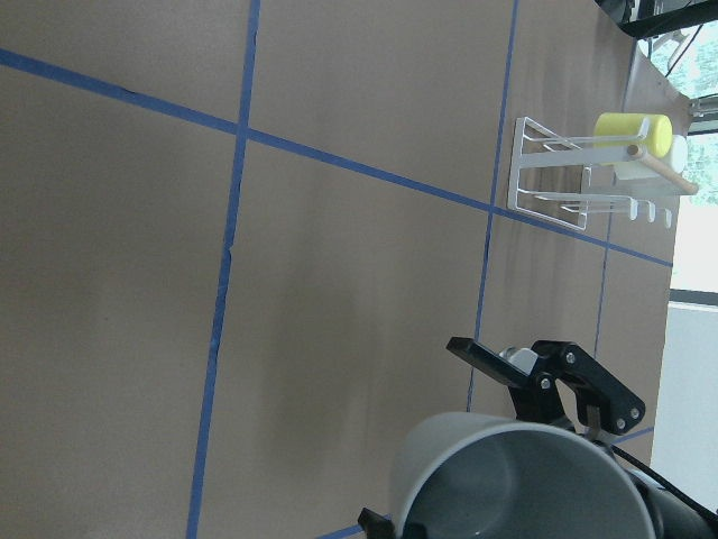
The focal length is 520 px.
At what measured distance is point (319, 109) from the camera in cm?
50.9

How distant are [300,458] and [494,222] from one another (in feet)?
1.35

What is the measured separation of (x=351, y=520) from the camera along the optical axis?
0.58m

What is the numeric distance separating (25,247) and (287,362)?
243 mm

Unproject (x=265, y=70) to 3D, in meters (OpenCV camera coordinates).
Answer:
(-0.084, -0.180, 0.465)

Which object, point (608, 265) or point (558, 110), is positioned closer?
point (558, 110)

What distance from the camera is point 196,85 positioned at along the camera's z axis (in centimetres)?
42.4

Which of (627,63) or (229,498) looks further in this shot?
(627,63)

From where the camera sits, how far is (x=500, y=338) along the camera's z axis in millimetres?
761

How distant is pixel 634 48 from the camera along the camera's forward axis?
1.02 m

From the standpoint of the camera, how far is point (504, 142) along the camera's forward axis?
0.73 m

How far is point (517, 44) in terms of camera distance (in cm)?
73.5

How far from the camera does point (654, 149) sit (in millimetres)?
704

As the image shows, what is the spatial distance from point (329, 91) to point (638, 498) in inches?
16.80

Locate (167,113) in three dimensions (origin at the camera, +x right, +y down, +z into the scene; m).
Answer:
(-0.150, -0.124, 0.409)

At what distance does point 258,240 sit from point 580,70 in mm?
680

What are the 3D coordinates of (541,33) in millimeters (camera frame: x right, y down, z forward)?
(271, -357, 777)

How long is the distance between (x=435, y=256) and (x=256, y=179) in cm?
26.8

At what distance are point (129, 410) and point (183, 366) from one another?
5.2 centimetres

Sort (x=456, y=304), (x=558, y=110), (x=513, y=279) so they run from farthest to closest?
1. (x=558, y=110)
2. (x=513, y=279)
3. (x=456, y=304)

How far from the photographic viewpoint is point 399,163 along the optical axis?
59.2cm

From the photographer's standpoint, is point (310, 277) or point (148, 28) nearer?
point (148, 28)

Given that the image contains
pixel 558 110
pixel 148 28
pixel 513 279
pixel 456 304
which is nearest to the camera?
pixel 148 28
